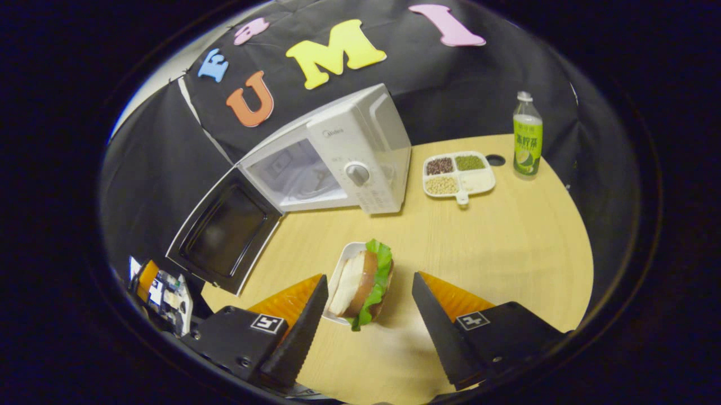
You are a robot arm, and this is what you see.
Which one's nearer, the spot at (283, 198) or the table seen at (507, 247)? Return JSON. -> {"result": "table seen at (507, 247)"}
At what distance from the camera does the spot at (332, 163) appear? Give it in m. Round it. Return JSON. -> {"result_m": 0.30}
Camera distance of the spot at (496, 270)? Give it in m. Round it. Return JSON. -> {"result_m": 0.20}
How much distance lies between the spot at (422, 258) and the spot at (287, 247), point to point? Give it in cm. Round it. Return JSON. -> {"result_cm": 35}
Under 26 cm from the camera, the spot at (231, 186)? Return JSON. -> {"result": false}
